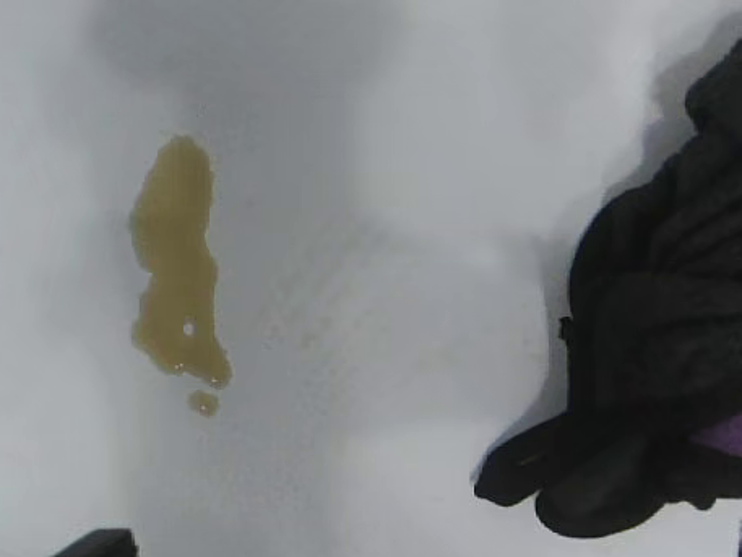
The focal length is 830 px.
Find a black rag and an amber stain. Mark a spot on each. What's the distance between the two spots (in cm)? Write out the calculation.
Black rag: at (708, 291), depth ≈ 19.8 cm
Amber stain: at (179, 268), depth ≈ 28.1 cm
Gap in the image plane ≈ 15.0 cm
Depth gap = 28.1 - 19.8 = 8.3 cm
Distance = √(gap in the image plane² + depth gap²) = √(15.0² + 8.3²) = 17.1 cm
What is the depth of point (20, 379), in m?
0.30
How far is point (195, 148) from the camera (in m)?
0.27
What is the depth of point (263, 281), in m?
0.27
